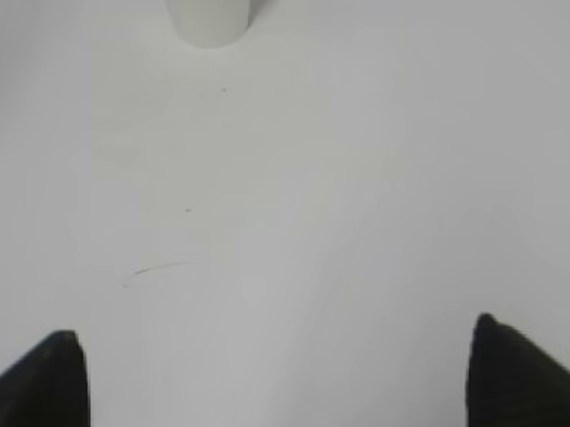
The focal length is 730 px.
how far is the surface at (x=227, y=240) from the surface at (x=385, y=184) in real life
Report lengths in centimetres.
10.0 cm.
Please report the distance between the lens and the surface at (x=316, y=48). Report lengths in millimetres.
499 mm.
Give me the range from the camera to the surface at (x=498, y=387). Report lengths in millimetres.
106 mm.
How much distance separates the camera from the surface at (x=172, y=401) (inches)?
14.0 in.
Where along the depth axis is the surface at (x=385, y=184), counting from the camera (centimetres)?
43.1 cm.
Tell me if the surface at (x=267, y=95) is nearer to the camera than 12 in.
No.
